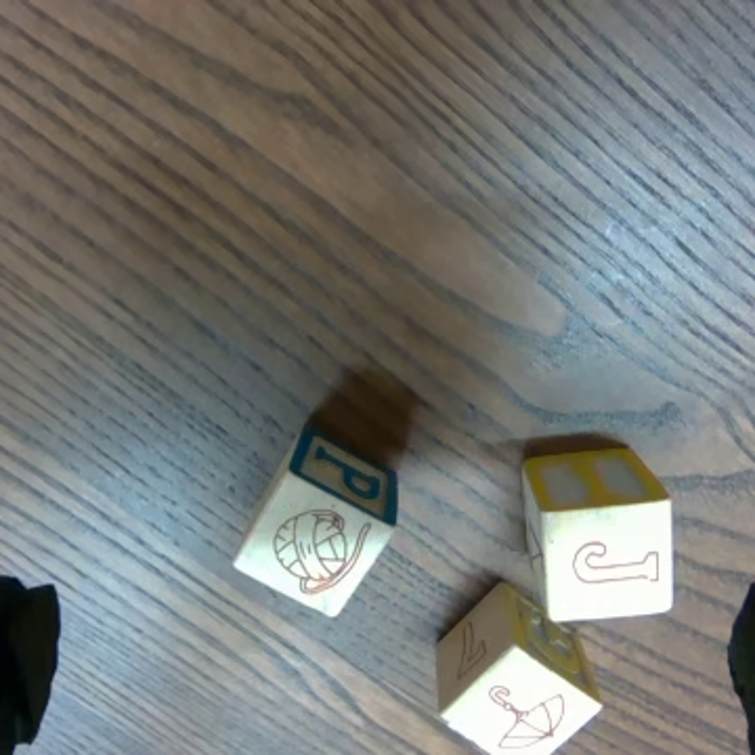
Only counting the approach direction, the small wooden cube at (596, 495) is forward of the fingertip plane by 6.2 cm.
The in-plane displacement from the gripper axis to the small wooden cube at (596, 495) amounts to 5.5 cm to the right and 2.3 cm down.
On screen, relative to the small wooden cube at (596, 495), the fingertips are lower.
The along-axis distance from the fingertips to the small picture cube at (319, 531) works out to 5.9 cm.
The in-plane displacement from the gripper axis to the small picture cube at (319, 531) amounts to 1.1 cm to the left and 3.1 cm down.
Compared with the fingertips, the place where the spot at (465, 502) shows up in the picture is higher.
